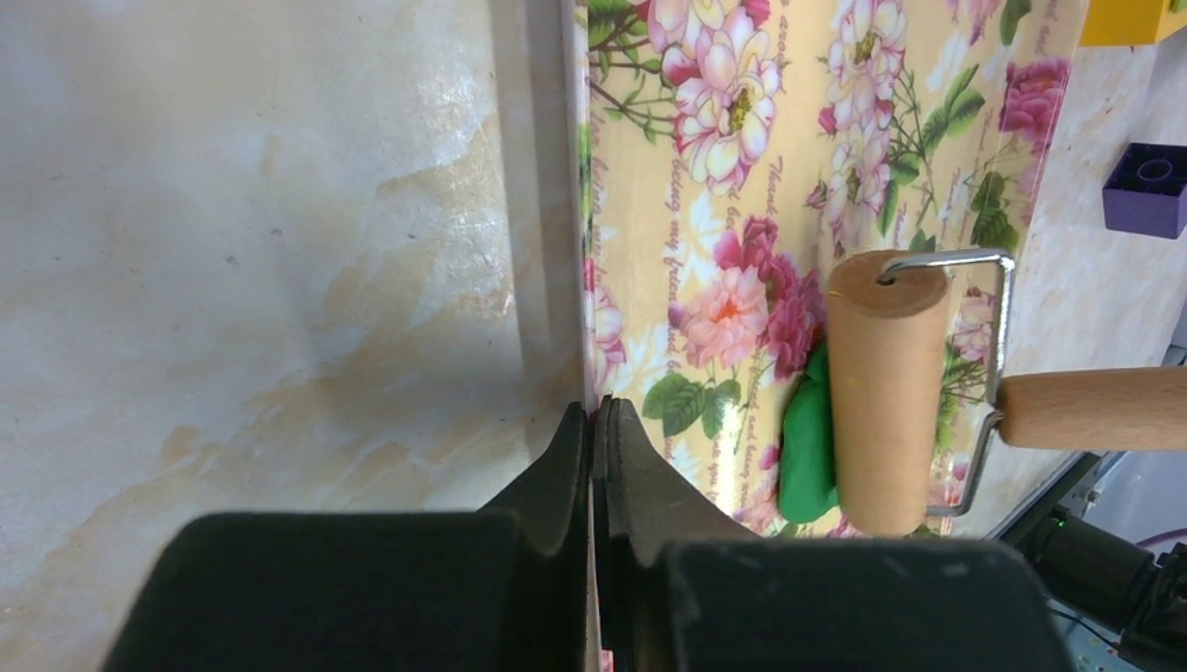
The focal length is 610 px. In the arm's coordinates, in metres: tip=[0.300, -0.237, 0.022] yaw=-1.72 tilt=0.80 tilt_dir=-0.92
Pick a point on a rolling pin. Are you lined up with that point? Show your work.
Rolling pin: at (1081, 409)
Going straight down, the gripper lands at: (589, 405)
Error right in the image ≈ 0.122 m
Error up in the image ≈ -0.008 m
Image right, in the arm's axes = (cos(yaw), sin(yaw)) = (cos(-1.72), sin(-1.72)) = (-0.149, -0.989)
Image up, in the arm's axes = (-sin(yaw), cos(yaw)) = (0.989, -0.149)
Move = error right * image right + error up * image up = 0.122 * (-0.149, -0.989) + (-0.008) * (0.989, -0.149) = (-0.026, -0.119) m
Target = tip + move = (0.300, -0.237) + (-0.026, -0.119) = (0.274, -0.356) m
Length of the move = sqrt((-0.026)^2 + (-0.119)^2) = 0.122 m
Lined up (within 0.02 m)? 0.122 >= 0.02, so no
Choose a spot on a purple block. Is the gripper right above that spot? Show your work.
Purple block: at (1148, 181)
Going straight down, the gripper lands at: (589, 405)
Error right in the image ≈ 0.342 m
Error up in the image ≈ 0.041 m
Image right, in the arm's axes = (cos(yaw), sin(yaw)) = (cos(-1.72), sin(-1.72)) = (-0.149, -0.989)
Image up, in the arm's axes = (-sin(yaw), cos(yaw)) = (0.989, -0.149)
Move = error right * image right + error up * image up = 0.342 * (-0.149, -0.989) + 0.041 * (0.989, -0.149) = (-0.010, -0.344) m
Target = tip + move = (0.300, -0.237) + (-0.010, -0.344) = (0.290, -0.581) m
Length of the move = sqrt((-0.010)^2 + (-0.344)^2) = 0.344 m
Lined up (within 0.02 m)? 0.344 >= 0.02, so no
